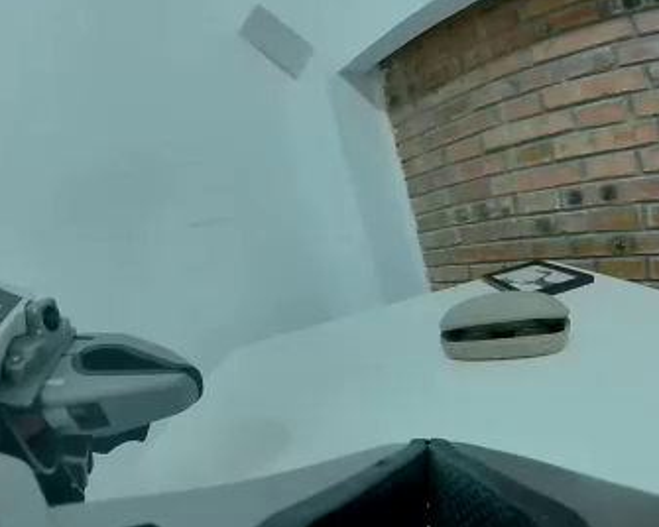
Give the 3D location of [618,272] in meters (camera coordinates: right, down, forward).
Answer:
(0.630, 0.005, 0.453)

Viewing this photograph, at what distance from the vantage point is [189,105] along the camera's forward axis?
0.798 m

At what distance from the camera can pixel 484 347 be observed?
30.1cm

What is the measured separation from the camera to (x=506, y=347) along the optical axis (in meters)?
0.285

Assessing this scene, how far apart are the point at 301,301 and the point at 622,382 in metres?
0.802

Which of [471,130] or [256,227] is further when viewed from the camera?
[256,227]

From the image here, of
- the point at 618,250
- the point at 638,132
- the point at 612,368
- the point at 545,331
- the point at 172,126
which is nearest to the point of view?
the point at 612,368

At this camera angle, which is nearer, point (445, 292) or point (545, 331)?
point (545, 331)

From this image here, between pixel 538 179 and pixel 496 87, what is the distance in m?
0.262

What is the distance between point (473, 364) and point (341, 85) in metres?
0.877

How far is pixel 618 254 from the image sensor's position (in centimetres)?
44.9

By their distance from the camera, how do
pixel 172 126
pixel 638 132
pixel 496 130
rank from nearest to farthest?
pixel 638 132
pixel 496 130
pixel 172 126

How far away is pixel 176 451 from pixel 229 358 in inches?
12.32

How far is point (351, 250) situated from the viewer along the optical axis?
940mm

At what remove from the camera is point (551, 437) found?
6.45 inches

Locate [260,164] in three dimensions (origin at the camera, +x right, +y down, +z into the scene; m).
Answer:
(-0.202, -0.281, 0.867)

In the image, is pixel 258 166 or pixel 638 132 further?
pixel 258 166

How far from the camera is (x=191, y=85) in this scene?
800 millimetres

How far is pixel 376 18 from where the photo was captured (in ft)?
2.231

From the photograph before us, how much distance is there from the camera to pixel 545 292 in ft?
1.339

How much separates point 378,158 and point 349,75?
0.278 meters

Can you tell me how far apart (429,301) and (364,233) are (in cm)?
35.7

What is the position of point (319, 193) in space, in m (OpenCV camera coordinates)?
(-0.034, -0.213, 0.928)
